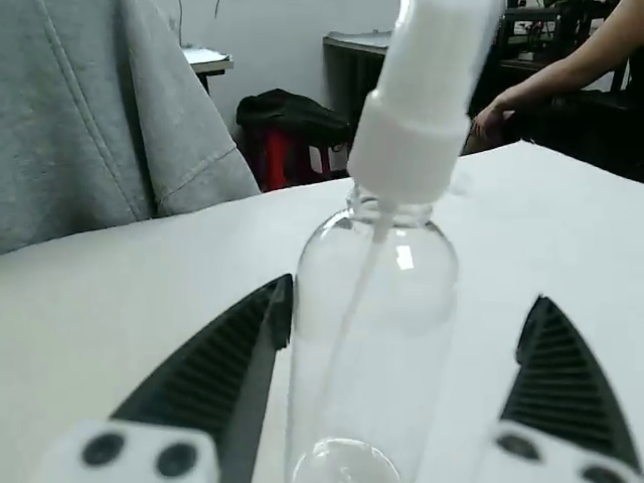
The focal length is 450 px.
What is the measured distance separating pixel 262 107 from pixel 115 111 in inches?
57.53

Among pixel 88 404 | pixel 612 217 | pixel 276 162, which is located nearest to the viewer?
pixel 88 404

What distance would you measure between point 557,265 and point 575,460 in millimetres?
253

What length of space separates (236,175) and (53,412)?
239 millimetres

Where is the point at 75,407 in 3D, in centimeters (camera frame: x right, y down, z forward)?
(-11.4, 7.4, 20.4)

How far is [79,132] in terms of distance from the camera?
1.019ft

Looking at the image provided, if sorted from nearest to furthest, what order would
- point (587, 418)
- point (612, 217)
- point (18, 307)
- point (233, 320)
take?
1. point (587, 418)
2. point (233, 320)
3. point (18, 307)
4. point (612, 217)

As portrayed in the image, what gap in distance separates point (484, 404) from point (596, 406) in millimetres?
120

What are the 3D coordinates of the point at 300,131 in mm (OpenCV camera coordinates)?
(-108, -391, 1604)

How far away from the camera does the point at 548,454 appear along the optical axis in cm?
7.3

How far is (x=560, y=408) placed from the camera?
8.3 cm

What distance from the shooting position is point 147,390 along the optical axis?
0.287 ft

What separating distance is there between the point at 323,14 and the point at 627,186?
1.83 meters

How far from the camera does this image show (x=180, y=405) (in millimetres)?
86

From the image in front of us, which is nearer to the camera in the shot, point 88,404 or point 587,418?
point 587,418

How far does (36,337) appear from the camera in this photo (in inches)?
9.81

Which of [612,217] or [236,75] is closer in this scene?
[612,217]

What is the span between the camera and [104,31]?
0.30 meters

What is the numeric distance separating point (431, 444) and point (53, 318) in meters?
0.22

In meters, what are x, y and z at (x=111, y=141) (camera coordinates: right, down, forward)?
(-0.156, -0.072, 0.324)

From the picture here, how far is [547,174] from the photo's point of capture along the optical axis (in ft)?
1.47

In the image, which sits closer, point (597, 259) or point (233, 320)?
point (233, 320)

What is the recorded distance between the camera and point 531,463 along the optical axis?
2.80 inches
